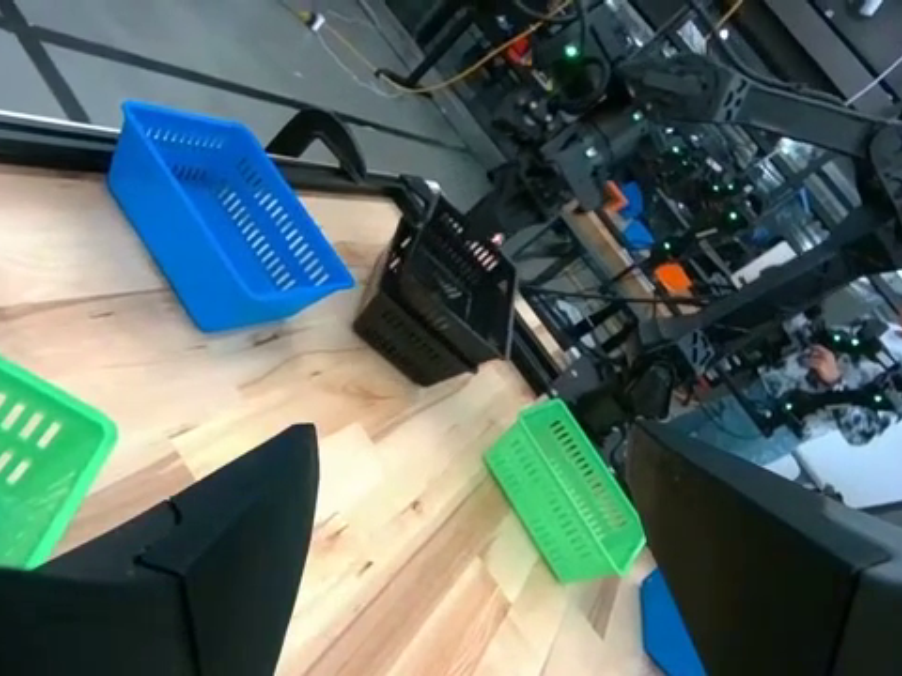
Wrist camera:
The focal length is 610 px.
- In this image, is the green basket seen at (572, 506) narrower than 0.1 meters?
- no
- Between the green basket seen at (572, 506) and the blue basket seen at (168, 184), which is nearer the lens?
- the blue basket
